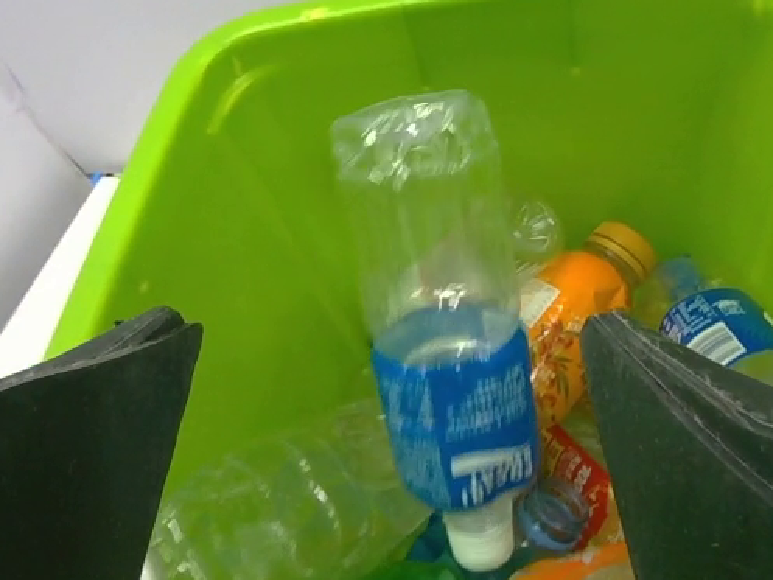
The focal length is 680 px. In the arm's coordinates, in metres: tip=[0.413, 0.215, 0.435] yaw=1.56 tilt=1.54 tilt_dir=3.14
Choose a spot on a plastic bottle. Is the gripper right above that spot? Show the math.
Plastic bottle: at (416, 150)
Spot straight below the gripper: (492, 523)
Error right in the image ≈ -0.013 m
Error up in the image ≈ 0.149 m
Image right, in the arm's axes = (cos(yaw), sin(yaw)) = (cos(1.56), sin(1.56)) = (0.011, 1.000)
Image up, in the arm's axes = (-sin(yaw), cos(yaw)) = (-1.000, 0.011)
Move = error right · image right + error up · image up = -0.013 · (0.011, 1.000) + 0.149 · (-1.000, 0.011) = (-0.149, -0.011) m
Goal = tip + move = (0.413, 0.215) + (-0.149, -0.011) = (0.264, 0.204) m
Length of the move = √((-0.149)² + (-0.011)²) = 0.149 m
Lined up (within 0.02 m)? 0.149 ≥ 0.02, so no
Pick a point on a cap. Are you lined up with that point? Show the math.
Cap: at (612, 238)
Spot straight below the gripper: (492, 523)
Error right in the image ≈ 0.078 m
Error up in the image ≈ 0.163 m
Image right, in the arm's axes = (cos(yaw), sin(yaw)) = (cos(1.56), sin(1.56)) = (0.011, 1.000)
Image up, in the arm's axes = (-sin(yaw), cos(yaw)) = (-1.000, 0.011)
Move = error right · image right + error up · image up = 0.078 · (0.011, 1.000) + 0.163 · (-1.000, 0.011) = (-0.162, 0.080) m
Goal = tip + move = (0.413, 0.215) + (-0.162, 0.080) = (0.251, 0.295) m
Length of the move = √((-0.162)² + 0.080²) = 0.181 m
Lined up (within 0.02 m)? 0.181 ≥ 0.02, so no
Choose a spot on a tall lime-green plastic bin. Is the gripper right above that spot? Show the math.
Tall lime-green plastic bin: at (713, 83)
Spot straight below the gripper: (492, 523)
Error right in the image ≈ 0.128 m
Error up in the image ≈ 0.175 m
Image right, in the arm's axes = (cos(yaw), sin(yaw)) = (cos(1.56), sin(1.56)) = (0.011, 1.000)
Image up, in the arm's axes = (-sin(yaw), cos(yaw)) = (-1.000, 0.011)
Move = error right · image right + error up · image up = 0.128 · (0.011, 1.000) + 0.175 · (-1.000, 0.011) = (-0.174, 0.130) m
Goal = tip + move = (0.413, 0.215) + (-0.174, 0.130) = (0.239, 0.345) m
Length of the move = √((-0.174)² + 0.130²) = 0.217 m
Lined up (within 0.02 m)? 0.217 ≥ 0.02, so no
